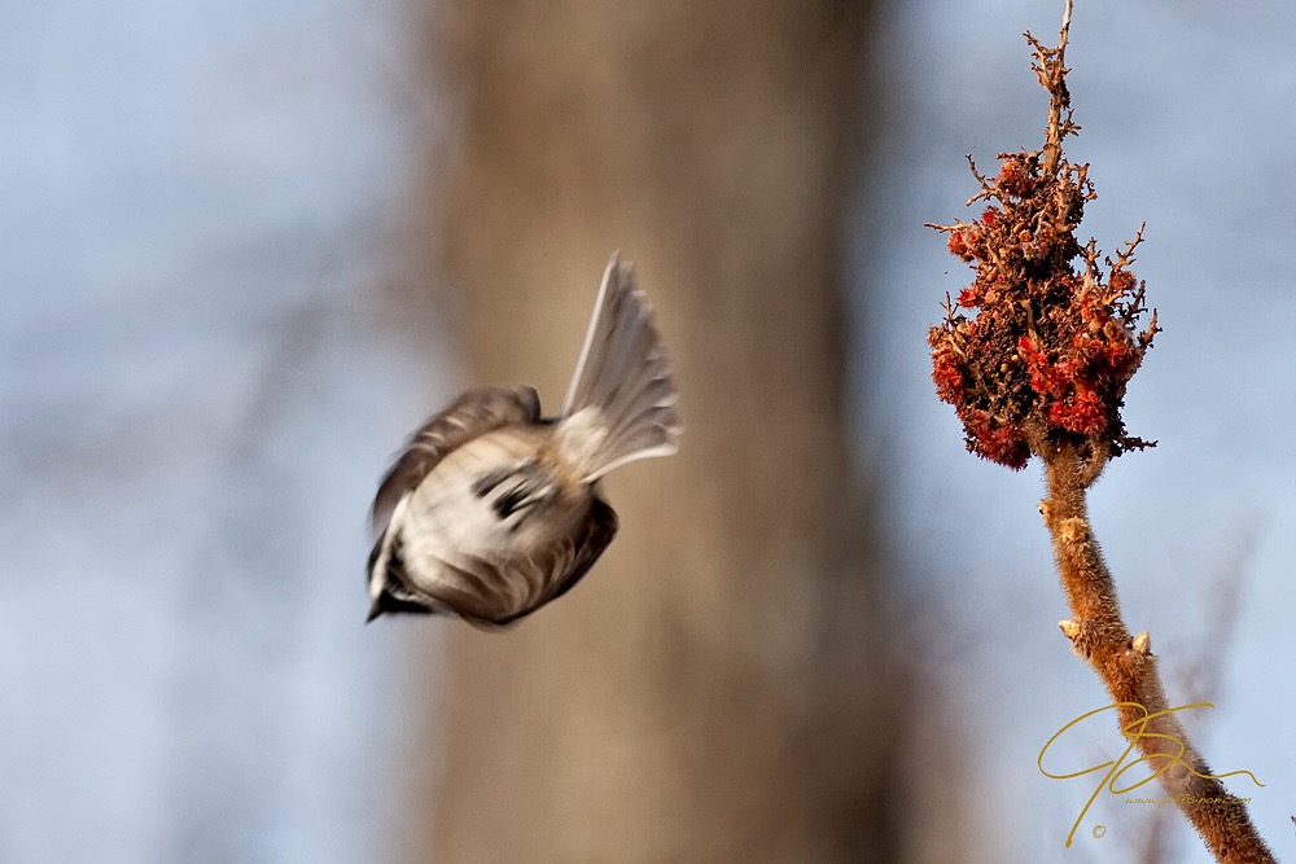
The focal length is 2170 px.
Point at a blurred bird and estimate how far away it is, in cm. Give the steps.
Pixel: (524, 476)
Edges: (373, 618), (659, 336)
Size in the image = √((659 - 373)² + (618 - 336)²) = 402 px
True size ≈ 11.1 cm
Depth = focal length · true size / size in the image = 2170 · 11.1 / 402 = 59.9 cm
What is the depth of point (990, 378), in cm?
44.3
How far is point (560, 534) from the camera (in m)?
0.602
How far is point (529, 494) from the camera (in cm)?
59.3
